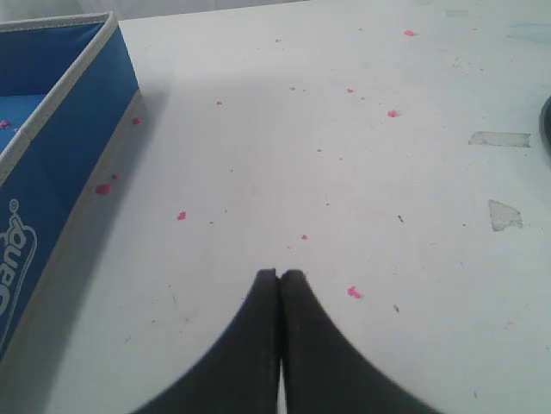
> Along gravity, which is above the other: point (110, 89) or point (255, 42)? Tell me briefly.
Of point (110, 89) and point (255, 42), point (110, 89) is higher.
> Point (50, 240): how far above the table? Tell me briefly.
Relative to the table, the height of point (50, 240) is 17 millimeters.
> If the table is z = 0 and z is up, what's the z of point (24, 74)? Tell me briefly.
Relative to the table, the height of point (24, 74) is 38 millimeters.
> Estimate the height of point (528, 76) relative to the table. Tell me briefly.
Point (528, 76) is 0 millimeters above the table.
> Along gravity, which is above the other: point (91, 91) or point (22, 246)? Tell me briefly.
Of point (91, 91) and point (22, 246), point (91, 91) is higher.
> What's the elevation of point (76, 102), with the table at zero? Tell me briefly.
Relative to the table, the height of point (76, 102) is 68 millimeters.
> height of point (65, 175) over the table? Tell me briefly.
Relative to the table, the height of point (65, 175) is 34 millimeters.
